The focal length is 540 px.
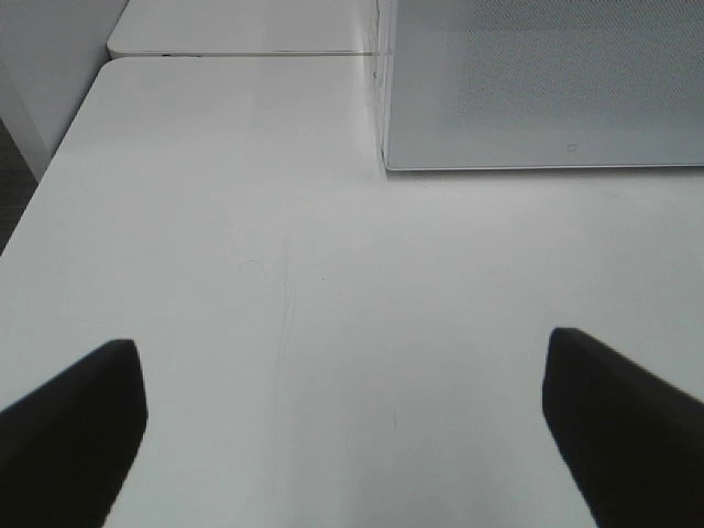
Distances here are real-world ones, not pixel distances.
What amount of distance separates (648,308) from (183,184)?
41.7 cm

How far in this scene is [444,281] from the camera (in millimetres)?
441

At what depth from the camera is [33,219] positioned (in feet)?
1.63

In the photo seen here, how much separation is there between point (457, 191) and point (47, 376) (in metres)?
0.36

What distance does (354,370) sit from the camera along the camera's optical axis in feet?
1.27

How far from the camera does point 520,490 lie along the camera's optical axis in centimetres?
33.1

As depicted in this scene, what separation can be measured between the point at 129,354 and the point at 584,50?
0.41m

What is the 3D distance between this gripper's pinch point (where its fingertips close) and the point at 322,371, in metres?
0.27

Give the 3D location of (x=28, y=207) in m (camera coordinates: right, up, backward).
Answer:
(-0.300, 0.030, -0.510)

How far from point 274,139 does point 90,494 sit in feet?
1.64

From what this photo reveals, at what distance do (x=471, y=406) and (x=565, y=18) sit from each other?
0.935 feet

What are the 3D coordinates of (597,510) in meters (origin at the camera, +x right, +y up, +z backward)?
(0.046, -0.051, -0.102)

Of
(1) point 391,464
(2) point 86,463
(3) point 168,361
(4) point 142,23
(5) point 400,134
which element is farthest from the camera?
(4) point 142,23

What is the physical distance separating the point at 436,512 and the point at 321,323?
0.15 meters

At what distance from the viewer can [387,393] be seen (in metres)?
0.38

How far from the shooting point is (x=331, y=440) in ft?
1.16

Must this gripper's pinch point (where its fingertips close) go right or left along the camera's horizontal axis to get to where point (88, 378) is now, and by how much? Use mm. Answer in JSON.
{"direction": "left", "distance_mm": 47}

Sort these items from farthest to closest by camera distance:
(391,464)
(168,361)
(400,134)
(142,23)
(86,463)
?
(142,23) → (400,134) → (168,361) → (391,464) → (86,463)

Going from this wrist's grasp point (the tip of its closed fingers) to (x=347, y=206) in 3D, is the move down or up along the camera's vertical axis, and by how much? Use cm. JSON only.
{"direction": "up", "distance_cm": 6.3}

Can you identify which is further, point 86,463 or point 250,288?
point 250,288

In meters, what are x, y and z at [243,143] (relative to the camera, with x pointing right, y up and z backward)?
(-0.111, 0.101, -0.569)

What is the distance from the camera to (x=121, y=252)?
468mm

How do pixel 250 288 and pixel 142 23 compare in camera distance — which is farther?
pixel 142 23

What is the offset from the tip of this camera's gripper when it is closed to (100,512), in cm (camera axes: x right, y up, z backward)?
(-4.6, -1.9, 1.9)

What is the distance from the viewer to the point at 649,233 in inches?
18.44

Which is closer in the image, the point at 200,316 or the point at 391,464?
the point at 391,464

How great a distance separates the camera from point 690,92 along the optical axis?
449 millimetres
